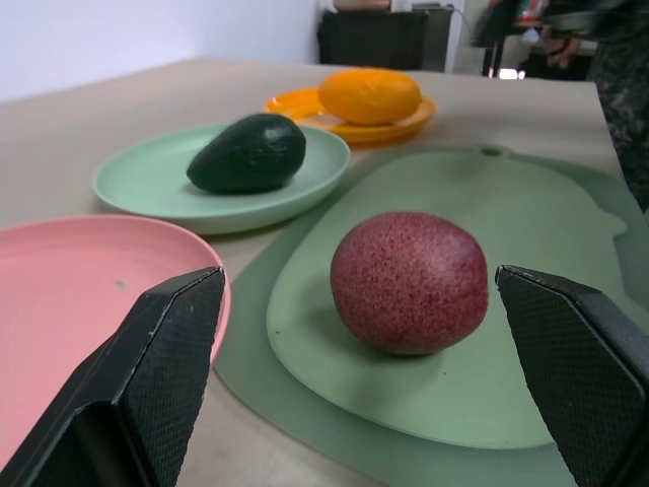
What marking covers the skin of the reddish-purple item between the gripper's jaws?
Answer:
Small pale speckles
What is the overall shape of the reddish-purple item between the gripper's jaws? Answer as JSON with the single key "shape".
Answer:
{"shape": "round"}
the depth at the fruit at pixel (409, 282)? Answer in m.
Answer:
Looks like 0.142 m.
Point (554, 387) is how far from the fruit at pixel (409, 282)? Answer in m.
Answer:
It comes to 0.068 m.
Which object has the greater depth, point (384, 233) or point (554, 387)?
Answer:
The more distant is point (384, 233).
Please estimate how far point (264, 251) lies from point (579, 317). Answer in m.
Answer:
Approximately 0.181 m.
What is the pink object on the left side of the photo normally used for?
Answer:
Serving or holding food
